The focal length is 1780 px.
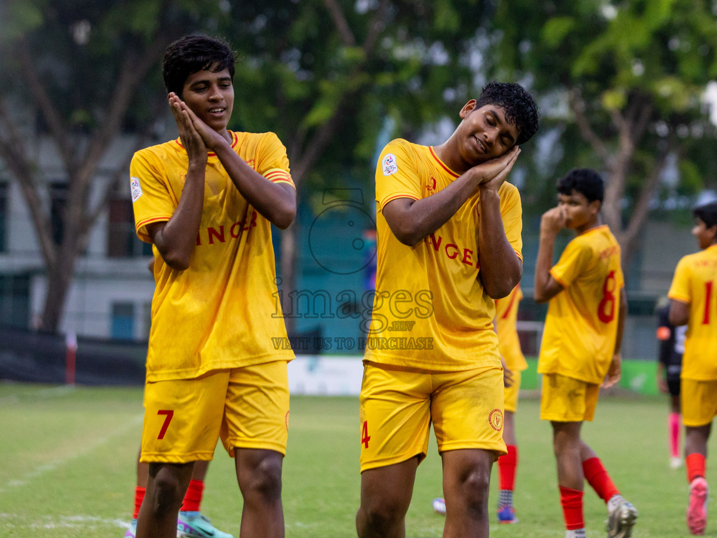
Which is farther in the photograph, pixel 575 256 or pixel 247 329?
pixel 575 256

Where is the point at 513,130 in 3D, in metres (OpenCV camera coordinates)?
(0.64, -0.57, 7.32)

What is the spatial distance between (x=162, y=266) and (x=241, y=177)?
0.74m

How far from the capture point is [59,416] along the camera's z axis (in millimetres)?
28968

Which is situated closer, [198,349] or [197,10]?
[198,349]

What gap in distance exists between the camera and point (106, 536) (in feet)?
34.4

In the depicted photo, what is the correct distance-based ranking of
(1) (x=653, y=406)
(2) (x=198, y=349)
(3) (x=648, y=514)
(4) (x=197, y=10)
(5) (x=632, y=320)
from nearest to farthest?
1. (2) (x=198, y=349)
2. (3) (x=648, y=514)
3. (1) (x=653, y=406)
4. (4) (x=197, y=10)
5. (5) (x=632, y=320)

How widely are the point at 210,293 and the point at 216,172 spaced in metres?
0.52

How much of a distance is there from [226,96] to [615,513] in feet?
13.0

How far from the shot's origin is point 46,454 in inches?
751

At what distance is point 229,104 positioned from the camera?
731 cm

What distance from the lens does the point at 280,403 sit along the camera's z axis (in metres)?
7.02

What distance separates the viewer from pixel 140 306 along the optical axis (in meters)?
65.2

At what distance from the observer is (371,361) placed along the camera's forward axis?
7.41 meters

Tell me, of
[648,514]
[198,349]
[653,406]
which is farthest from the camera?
[653,406]

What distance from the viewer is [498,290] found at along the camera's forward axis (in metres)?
7.44

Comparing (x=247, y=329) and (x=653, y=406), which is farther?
(x=653, y=406)

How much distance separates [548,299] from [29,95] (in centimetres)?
4789

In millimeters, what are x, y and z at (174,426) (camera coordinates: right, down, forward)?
(-716, 611, 6912)

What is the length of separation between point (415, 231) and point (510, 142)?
0.66 meters

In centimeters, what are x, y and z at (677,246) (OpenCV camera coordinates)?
(1229, -88, 6867)

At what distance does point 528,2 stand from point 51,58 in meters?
18.7

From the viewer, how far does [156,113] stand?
189ft
